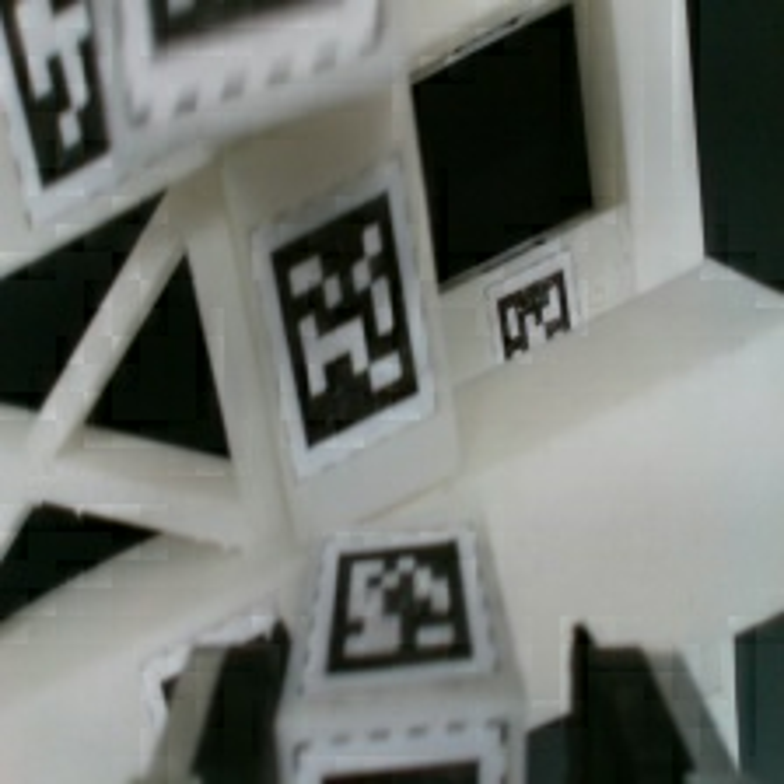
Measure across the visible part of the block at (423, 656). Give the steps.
Physical size ≈ 2.6 cm
Edges: (295, 656), (512, 656)
Size in pixels = 512 - 295 = 217 px
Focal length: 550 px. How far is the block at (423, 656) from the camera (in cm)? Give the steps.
Depth = focal length · physical size / size in pixels = 550 · 2.6 / 217 = 6.6 cm
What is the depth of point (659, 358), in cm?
10.2
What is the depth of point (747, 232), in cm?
19.3
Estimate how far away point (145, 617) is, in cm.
10.3
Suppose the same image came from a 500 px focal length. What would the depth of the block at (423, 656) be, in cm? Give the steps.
Depth = focal length · physical size / size in pixels = 500 · 2.6 / 217 = 6.0 cm
